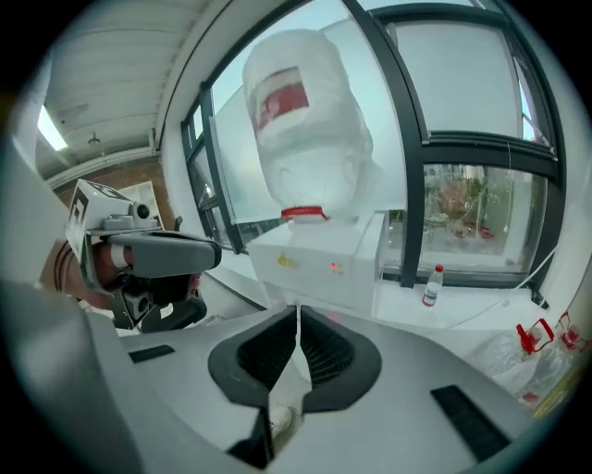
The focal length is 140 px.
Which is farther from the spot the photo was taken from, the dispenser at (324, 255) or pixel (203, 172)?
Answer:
pixel (203, 172)
